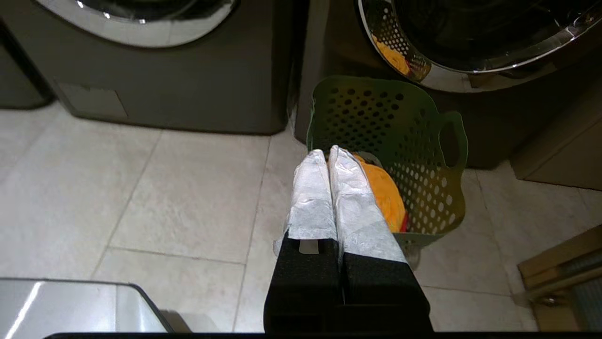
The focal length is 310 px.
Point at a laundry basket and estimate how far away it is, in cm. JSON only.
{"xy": [414, 155], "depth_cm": 73.7}
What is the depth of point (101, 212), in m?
0.77
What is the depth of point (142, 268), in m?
0.70
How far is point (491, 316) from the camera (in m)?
0.73
